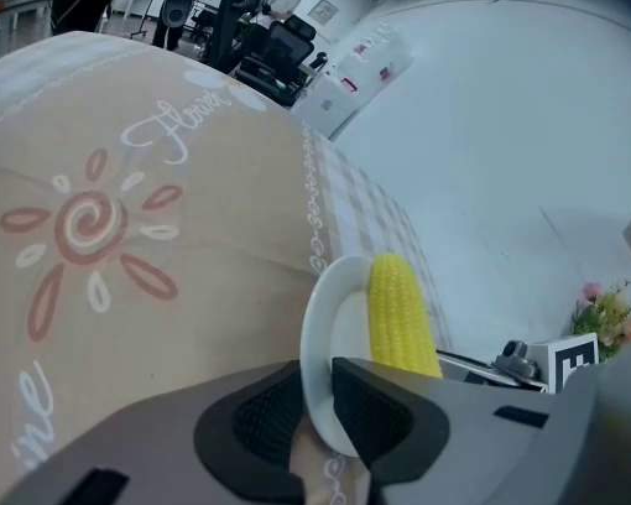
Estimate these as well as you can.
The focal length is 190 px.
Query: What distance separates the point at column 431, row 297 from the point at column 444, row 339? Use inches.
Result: 3.5 in
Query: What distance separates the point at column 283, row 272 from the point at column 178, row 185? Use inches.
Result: 3.7 in
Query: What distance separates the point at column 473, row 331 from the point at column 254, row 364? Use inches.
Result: 16.9 in
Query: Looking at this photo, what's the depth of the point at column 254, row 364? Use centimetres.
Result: 8.7 cm
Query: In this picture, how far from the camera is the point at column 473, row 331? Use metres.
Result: 0.300 m
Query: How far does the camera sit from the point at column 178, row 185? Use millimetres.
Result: 104 mm
